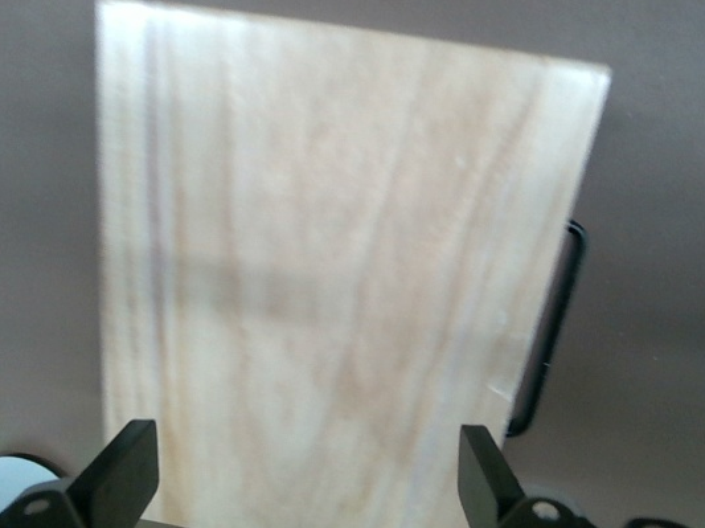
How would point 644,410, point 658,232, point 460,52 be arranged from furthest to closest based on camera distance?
point 644,410 → point 658,232 → point 460,52

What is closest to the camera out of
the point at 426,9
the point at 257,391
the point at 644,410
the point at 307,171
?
the point at 307,171

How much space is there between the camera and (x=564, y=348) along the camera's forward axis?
52.5cm

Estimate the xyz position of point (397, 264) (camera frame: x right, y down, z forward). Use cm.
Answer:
(2.5, 0.0, 28.7)

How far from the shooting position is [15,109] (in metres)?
0.490

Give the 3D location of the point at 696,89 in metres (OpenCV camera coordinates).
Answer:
(0.293, -0.149, 0.437)

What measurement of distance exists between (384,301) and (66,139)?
38.9cm

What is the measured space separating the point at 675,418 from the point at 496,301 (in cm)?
38.4

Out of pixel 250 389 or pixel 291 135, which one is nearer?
pixel 291 135

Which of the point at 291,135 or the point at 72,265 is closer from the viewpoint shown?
the point at 291,135

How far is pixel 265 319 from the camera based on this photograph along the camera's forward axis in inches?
11.98

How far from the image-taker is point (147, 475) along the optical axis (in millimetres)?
145

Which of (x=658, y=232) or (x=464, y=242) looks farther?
(x=658, y=232)

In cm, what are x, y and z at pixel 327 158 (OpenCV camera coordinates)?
(-1.3, -5.6, 27.0)

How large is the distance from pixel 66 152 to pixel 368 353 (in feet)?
1.273

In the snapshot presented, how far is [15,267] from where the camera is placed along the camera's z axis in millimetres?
547

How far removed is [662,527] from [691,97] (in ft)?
1.491

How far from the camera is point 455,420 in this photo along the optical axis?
0.316 m

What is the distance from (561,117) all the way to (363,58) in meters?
0.103

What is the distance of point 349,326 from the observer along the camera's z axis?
11.89 inches

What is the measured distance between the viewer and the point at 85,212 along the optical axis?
0.520 metres

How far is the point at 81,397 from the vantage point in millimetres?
595

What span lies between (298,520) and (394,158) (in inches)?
10.02
